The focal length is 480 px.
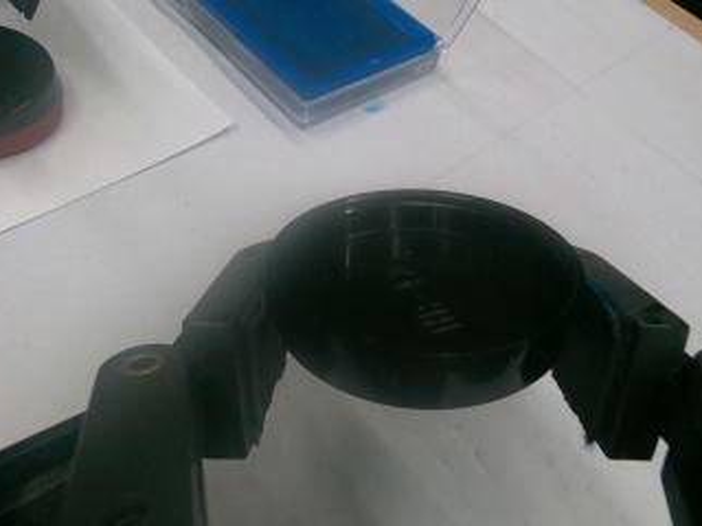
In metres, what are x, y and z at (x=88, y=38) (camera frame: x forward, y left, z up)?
(0.201, 0.108, 0.093)

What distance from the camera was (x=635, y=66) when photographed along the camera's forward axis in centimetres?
28.5

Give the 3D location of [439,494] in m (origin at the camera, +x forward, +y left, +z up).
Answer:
(0.132, -0.025, -0.065)

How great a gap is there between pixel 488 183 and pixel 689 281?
9.6cm

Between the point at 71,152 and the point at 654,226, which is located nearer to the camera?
the point at 71,152

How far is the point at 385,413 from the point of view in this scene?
141mm

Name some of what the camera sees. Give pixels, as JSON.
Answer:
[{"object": "black cap", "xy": [426, 301]}]

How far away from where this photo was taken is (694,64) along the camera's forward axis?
302 millimetres

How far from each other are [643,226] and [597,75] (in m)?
0.112

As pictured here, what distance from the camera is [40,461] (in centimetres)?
6.3

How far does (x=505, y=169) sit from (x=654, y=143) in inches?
3.99

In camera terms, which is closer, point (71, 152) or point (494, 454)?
point (494, 454)

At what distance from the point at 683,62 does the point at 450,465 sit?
315mm

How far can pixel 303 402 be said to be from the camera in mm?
138

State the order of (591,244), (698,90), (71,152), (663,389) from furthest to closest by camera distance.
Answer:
(698,90), (591,244), (71,152), (663,389)

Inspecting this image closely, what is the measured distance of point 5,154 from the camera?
0.161 metres

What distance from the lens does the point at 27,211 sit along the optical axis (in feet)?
0.503

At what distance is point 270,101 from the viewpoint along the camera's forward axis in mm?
203
